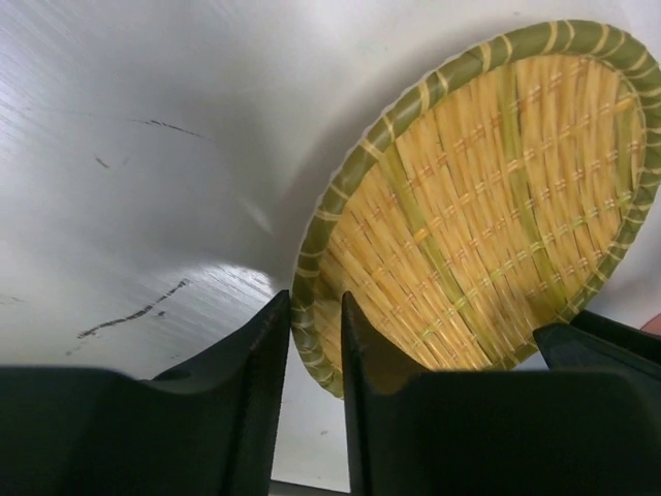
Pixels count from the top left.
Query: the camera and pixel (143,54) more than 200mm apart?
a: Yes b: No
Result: b
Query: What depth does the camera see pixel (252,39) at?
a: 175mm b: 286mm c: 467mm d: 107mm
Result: d
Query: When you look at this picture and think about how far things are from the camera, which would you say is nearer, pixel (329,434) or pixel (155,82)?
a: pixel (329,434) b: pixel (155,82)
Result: b
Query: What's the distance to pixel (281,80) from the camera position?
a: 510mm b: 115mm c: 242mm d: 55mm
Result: b
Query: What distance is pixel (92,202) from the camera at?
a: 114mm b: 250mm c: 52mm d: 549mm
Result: a
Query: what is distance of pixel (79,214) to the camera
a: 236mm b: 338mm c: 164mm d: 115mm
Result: d
